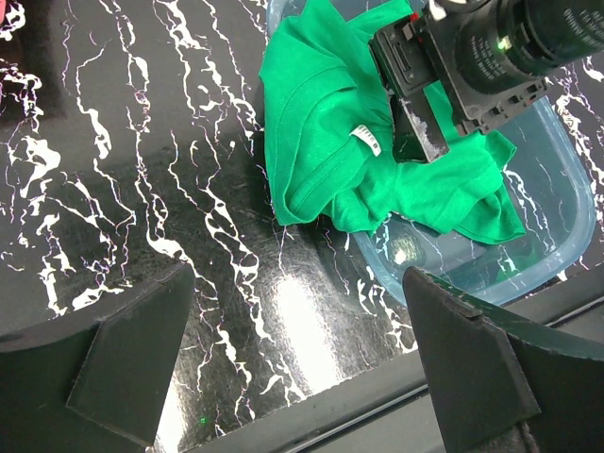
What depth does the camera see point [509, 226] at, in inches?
Somewhere near 15.6 in.
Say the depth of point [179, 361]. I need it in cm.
The depth is 32.2 cm.
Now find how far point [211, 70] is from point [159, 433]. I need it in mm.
Estimated: 352 mm.
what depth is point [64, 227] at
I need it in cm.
Roughly 32.6 cm.
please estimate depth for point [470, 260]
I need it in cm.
Roughly 40.3 cm from the viewpoint.
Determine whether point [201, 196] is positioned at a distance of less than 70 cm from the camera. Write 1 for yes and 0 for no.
1
